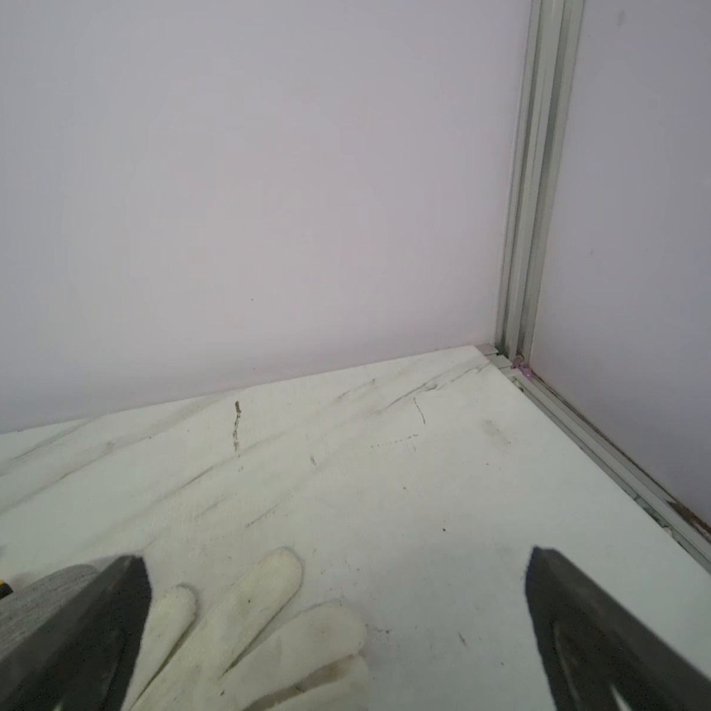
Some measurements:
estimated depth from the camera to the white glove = 19.6 cm
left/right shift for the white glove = Left 1.2 cm
